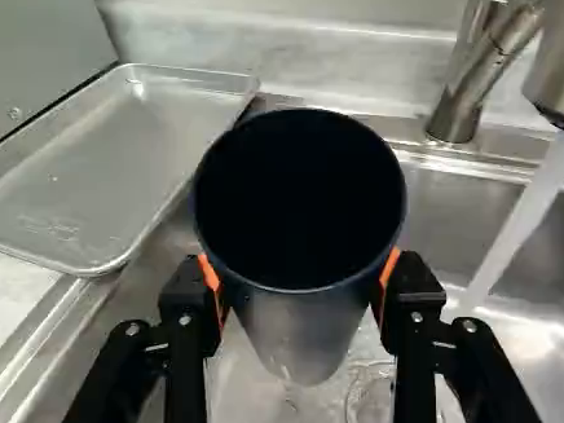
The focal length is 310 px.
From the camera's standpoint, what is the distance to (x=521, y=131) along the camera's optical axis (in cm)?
36.1

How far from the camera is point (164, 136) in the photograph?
1.259ft

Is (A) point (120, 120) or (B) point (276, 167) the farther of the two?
(A) point (120, 120)

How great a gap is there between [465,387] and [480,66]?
248mm

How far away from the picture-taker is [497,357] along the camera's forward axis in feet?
0.350

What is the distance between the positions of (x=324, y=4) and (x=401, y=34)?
108 mm

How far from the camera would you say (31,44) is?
1.121 feet

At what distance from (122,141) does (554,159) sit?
0.411 m

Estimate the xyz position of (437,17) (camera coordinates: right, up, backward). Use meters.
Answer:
(0.191, 0.238, -0.347)

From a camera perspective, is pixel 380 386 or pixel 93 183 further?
pixel 380 386

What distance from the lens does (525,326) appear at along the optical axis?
1.314ft

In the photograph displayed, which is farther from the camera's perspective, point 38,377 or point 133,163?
point 133,163

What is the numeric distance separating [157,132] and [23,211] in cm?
15.9

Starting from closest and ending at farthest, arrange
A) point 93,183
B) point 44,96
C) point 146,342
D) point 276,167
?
point 146,342
point 276,167
point 93,183
point 44,96

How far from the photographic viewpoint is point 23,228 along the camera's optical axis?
0.296 meters

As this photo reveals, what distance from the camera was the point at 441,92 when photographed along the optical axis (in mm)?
313

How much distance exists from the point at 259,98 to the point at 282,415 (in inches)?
15.89

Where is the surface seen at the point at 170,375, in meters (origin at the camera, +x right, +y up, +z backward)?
(-0.037, -0.054, -0.109)

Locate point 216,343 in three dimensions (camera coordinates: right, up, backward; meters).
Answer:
(-0.030, -0.060, -0.148)

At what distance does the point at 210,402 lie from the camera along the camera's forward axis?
38.2cm

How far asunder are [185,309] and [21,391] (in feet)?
0.586

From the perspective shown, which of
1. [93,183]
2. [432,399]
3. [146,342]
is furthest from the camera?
[93,183]

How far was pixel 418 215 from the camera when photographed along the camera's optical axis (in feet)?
1.242
